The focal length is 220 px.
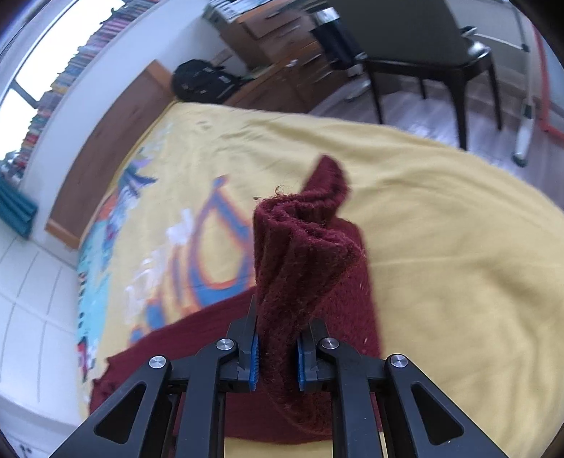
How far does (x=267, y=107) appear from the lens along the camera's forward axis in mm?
1280

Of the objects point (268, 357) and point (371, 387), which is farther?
point (268, 357)

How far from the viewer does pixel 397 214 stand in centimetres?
17.9

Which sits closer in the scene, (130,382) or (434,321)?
(130,382)

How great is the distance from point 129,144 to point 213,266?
149.5cm

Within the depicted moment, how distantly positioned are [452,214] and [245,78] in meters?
1.55

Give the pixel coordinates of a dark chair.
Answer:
(410, 39)

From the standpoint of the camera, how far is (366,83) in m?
1.26

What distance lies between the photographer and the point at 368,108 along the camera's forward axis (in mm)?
1120

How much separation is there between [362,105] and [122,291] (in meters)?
1.47

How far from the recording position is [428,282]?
137mm

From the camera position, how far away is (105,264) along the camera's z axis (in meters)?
0.69

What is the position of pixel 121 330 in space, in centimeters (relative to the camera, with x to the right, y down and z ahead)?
(-34.8, 21.3, 35.3)

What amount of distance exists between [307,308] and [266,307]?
0.051ft

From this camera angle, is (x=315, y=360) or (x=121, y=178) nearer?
(x=315, y=360)

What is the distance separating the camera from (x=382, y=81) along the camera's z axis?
1.04 metres

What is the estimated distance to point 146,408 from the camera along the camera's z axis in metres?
0.04

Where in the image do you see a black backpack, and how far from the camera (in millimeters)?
[204,82], 1107 millimeters

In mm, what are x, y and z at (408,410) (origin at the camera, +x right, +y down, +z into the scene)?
(36, 50, 39)
